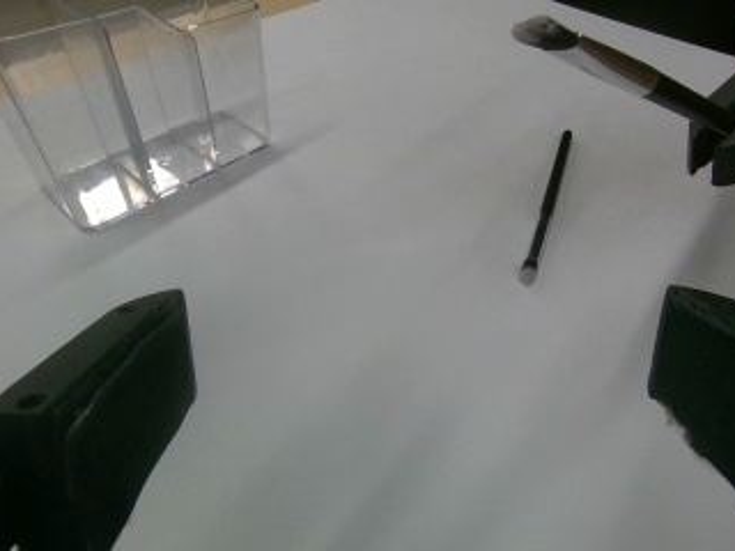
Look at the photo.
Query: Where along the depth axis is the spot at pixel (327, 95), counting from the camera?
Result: Around 374 millimetres.
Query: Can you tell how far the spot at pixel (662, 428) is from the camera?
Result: Around 205 millimetres.
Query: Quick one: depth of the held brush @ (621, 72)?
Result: Around 121 millimetres.
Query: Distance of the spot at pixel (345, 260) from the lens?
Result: Around 261 millimetres.
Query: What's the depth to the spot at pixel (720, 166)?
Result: Around 177 millimetres.
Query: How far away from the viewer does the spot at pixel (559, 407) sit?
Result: Around 209 millimetres.
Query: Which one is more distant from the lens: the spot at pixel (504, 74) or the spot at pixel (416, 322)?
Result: The spot at pixel (504, 74).
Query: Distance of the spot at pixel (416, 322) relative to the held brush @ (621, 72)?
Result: Around 141 millimetres.
